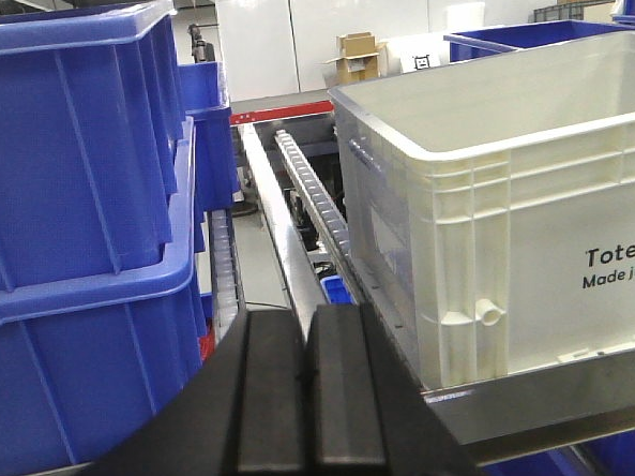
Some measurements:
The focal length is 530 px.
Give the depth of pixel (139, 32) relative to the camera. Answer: About 33.1 centimetres
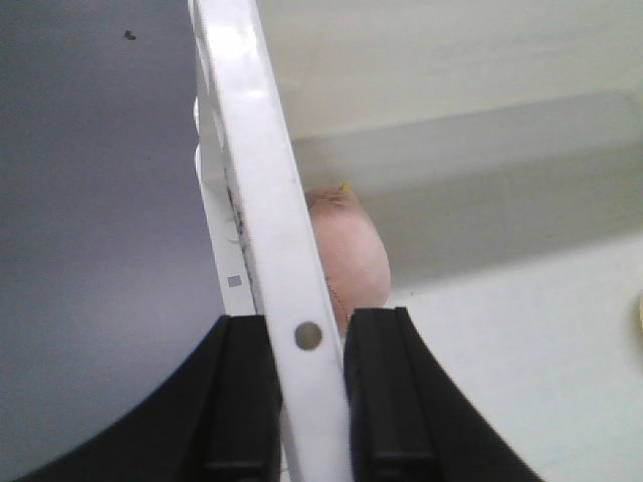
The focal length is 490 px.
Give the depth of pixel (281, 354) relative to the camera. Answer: About 9.8 centimetres
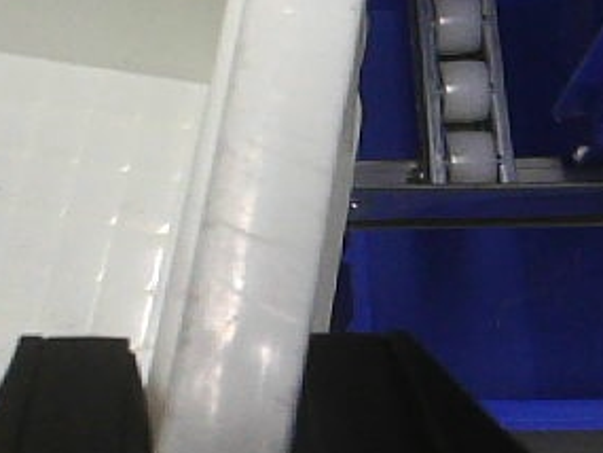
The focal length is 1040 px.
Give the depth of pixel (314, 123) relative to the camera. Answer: About 11.0 centimetres
